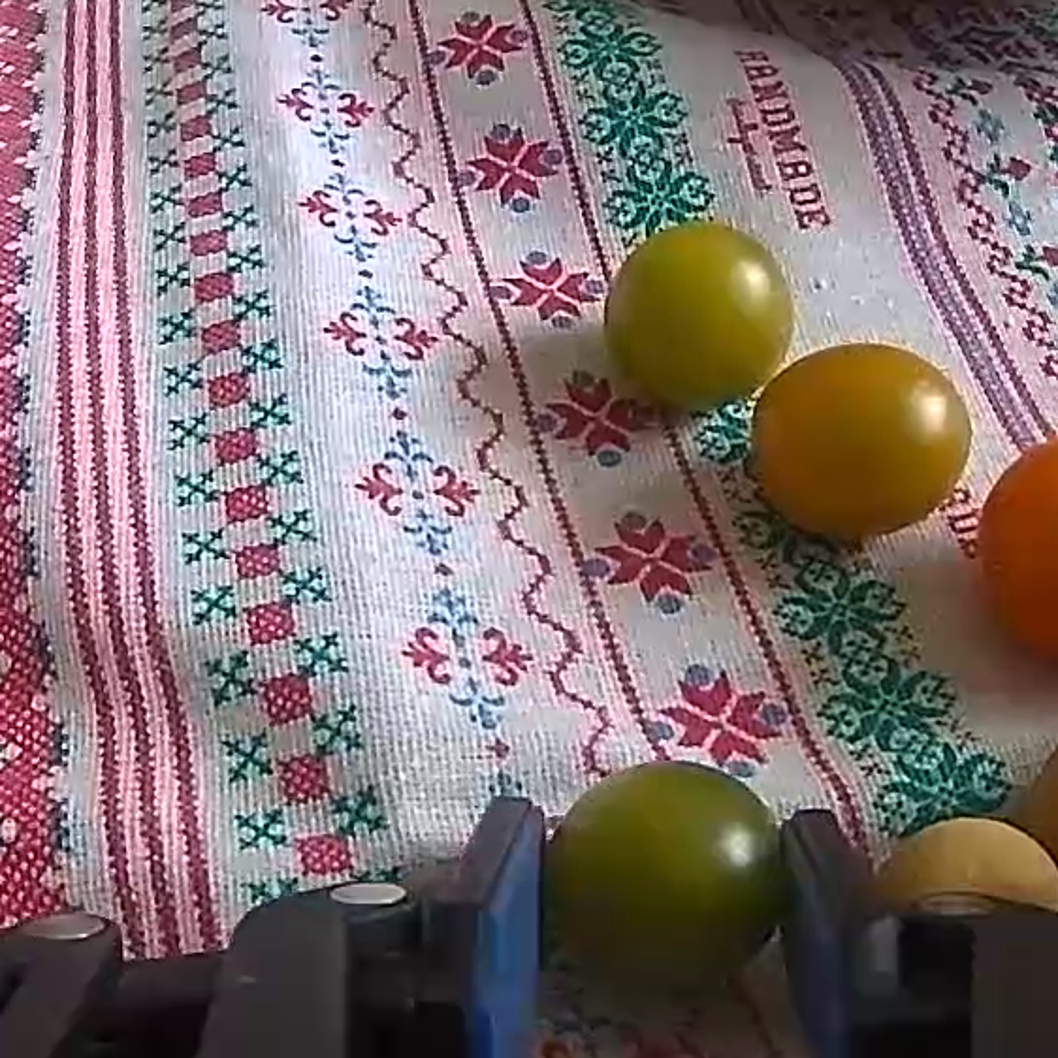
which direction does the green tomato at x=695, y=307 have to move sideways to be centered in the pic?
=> left
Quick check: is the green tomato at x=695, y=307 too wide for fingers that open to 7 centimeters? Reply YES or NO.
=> NO
